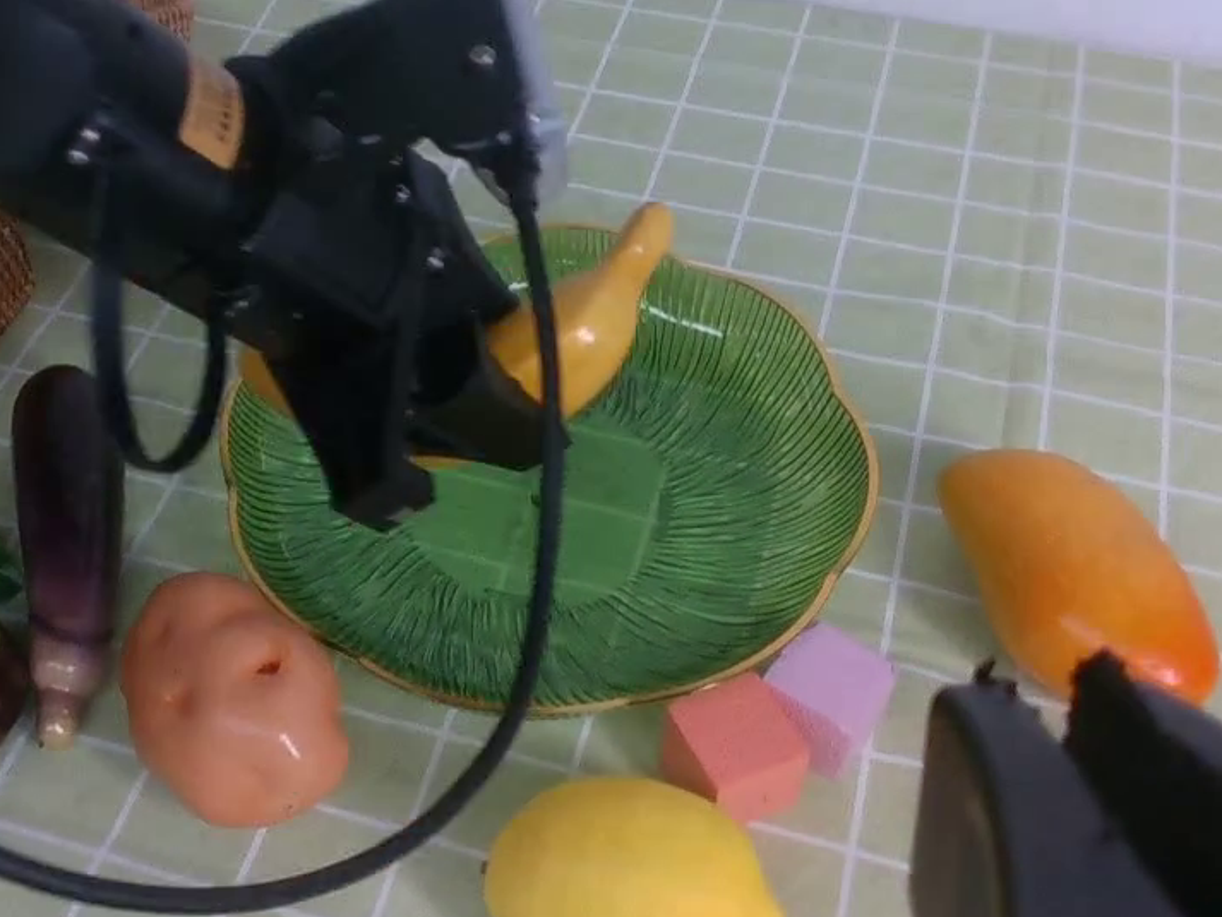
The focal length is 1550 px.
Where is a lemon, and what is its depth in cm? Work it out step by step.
Position in the image: (634, 911)
Edge pixels: (484, 892), (770, 892)
Apparent size = 770 - 484 = 286 px
True size ≈ 8.5 cm
Depth = focal length * true size / apparent size = 1550 * 8.5 / 286 = 46.1 cm
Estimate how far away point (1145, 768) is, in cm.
9.7
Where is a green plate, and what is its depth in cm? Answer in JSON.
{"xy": [718, 494], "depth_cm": 62.1}
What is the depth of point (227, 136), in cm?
36.7
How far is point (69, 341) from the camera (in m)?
0.698
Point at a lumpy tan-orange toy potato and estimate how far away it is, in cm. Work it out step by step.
Position in the image: (232, 688)
Edge pixels: (205, 572), (260, 825)
Apparent size = sqrt((260 - 205)^2 + (825 - 572)^2) = 259 px
True size ≈ 8.6 cm
Depth = focal length * true size / apparent size = 1550 * 8.6 / 259 = 51.5 cm
